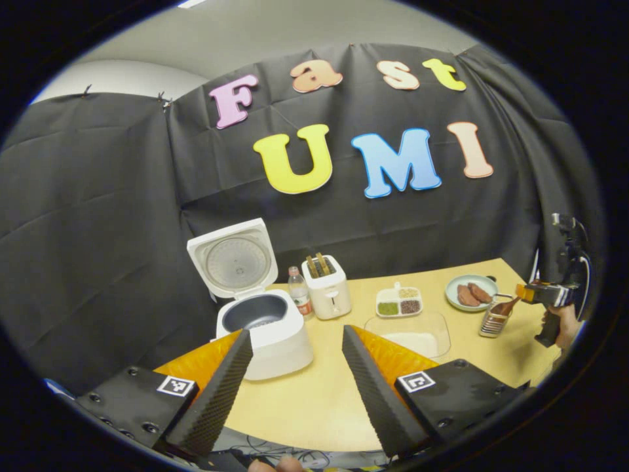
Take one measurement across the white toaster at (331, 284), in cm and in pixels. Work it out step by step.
Actual size ≈ 12.9 cm
Endpoints: (309, 292), (346, 280)
Size in the image = sqrt((346 - 309)^2 + (292 - 280)^2) = 39 px
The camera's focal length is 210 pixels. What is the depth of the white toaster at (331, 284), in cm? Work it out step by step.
Depth = focal length * actual size / size in the image = 210 * 12.9 / 39 = 69.5 cm
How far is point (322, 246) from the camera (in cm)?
99.6
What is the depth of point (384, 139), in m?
0.75
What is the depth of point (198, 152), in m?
1.00
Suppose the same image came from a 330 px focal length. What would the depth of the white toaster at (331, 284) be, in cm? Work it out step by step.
Depth = focal length * actual size / size in the image = 330 * 12.9 / 39 = 109.2 cm
